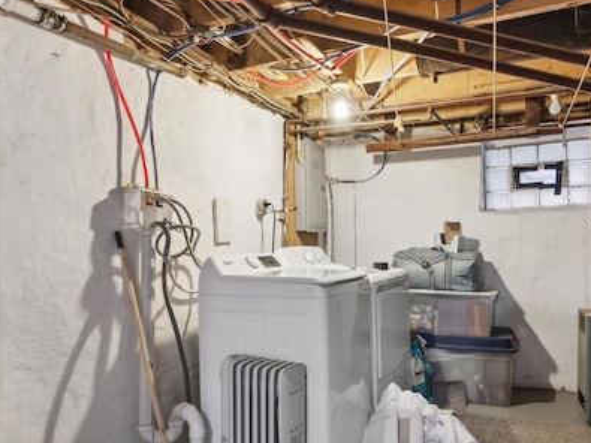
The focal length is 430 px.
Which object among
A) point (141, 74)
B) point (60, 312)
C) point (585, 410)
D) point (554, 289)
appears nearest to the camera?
point (60, 312)

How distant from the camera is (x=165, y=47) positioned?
2190mm

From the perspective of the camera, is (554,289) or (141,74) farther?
(554,289)

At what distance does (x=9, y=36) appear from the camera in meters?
1.57

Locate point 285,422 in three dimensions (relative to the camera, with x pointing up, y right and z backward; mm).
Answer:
(-782, -38, -1612)

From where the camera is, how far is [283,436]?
1.61 metres

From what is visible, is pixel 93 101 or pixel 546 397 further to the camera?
pixel 546 397

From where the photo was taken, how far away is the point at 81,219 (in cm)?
178

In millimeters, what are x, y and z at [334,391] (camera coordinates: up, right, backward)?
(-714, 165, -1746)

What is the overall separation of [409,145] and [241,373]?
8.49 feet

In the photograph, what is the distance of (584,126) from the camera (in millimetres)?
3317

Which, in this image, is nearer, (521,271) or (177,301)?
(177,301)

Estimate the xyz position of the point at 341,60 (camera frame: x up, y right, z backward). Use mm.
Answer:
(838, 249, -2307)

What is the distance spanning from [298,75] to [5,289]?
1979 mm

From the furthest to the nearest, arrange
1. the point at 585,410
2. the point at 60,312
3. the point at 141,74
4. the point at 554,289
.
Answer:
1. the point at 554,289
2. the point at 585,410
3. the point at 141,74
4. the point at 60,312

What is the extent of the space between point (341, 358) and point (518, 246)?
2.36m

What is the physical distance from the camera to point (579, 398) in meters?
2.92

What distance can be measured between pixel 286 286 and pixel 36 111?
3.80ft

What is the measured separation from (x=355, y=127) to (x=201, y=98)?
57.4 inches

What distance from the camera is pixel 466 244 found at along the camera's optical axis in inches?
130

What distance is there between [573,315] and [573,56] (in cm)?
230

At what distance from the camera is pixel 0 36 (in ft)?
5.07

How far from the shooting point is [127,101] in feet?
6.76
